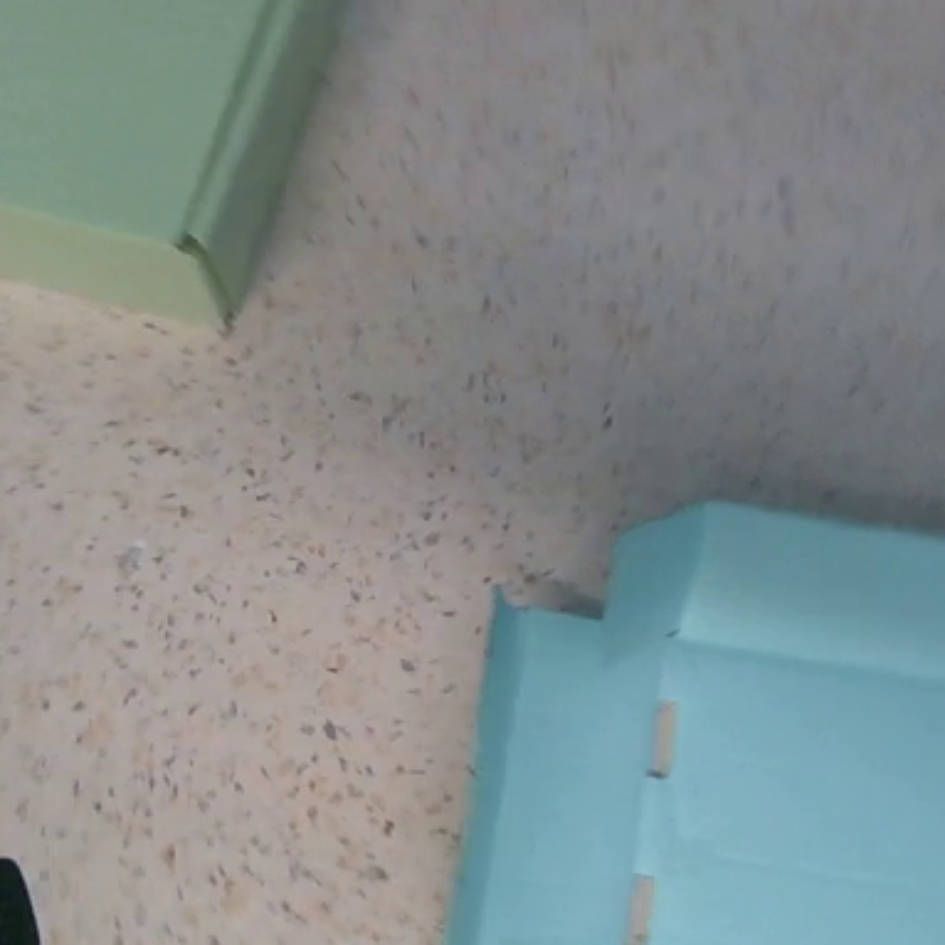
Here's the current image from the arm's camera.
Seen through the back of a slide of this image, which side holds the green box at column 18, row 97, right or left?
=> right
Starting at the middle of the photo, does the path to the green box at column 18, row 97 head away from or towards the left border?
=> towards
